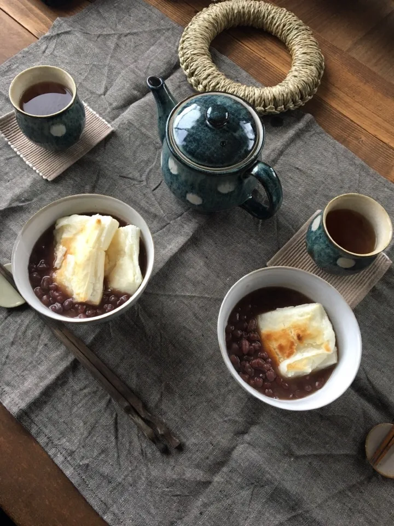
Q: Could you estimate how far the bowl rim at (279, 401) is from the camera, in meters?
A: 0.488 meters
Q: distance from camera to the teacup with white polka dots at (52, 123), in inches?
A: 23.3 inches
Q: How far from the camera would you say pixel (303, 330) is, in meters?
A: 0.514 meters
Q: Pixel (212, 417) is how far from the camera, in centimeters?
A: 53.2 centimeters
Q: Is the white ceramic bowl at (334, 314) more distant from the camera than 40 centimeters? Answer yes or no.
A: Yes
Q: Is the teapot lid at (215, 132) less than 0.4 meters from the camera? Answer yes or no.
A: No
